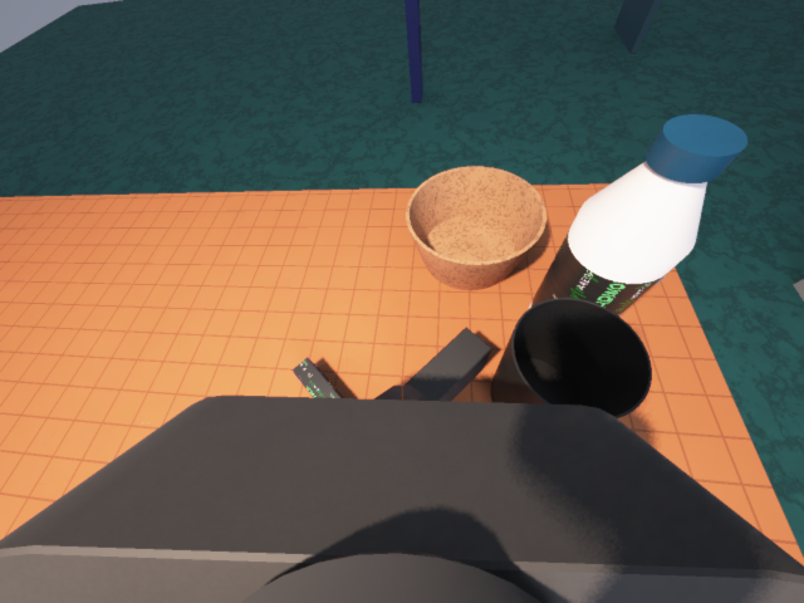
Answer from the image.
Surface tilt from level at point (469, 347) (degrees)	0
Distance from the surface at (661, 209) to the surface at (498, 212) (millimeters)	189
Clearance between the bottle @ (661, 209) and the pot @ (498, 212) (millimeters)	21
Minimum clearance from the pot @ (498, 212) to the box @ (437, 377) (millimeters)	50
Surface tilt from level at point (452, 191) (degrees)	77
